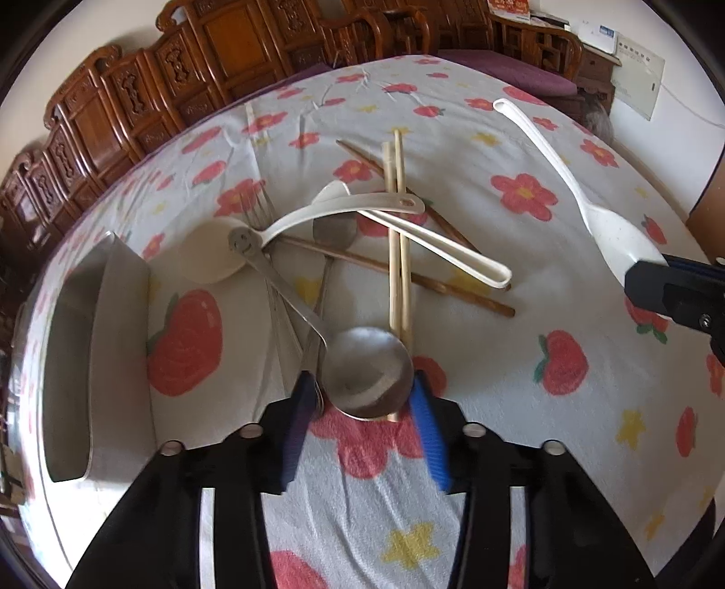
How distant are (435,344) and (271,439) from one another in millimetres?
91

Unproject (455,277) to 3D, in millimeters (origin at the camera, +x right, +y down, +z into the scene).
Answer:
(52, -17, 150)

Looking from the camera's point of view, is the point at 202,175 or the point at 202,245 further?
the point at 202,175

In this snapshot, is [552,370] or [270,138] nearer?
[552,370]

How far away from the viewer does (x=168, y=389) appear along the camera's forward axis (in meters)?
0.148

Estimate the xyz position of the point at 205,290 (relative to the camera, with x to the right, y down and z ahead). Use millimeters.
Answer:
(-113, -13, 179)

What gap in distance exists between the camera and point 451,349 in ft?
0.434

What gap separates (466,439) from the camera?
7.4cm

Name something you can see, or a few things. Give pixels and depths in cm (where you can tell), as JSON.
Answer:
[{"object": "metal tray", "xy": [77, 354]}, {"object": "dark chopsticks", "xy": [432, 284], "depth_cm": 14.9}, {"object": "fork", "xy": [265, 213], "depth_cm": 20.4}, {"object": "white ladle", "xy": [317, 213], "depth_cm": 15.4}, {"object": "metal spoon", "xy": [367, 372], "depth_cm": 12.7}, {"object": "bench", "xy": [506, 70]}]

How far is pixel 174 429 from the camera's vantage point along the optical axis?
13.4 centimetres

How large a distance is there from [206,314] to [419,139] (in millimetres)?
232

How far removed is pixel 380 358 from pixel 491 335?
58 mm

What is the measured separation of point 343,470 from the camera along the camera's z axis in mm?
114

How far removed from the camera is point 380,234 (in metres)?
0.173

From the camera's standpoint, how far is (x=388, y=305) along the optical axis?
14.9cm

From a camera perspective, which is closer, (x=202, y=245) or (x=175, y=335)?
(x=175, y=335)

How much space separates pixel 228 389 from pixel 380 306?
0.324 feet

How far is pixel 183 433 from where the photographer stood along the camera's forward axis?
13.3cm
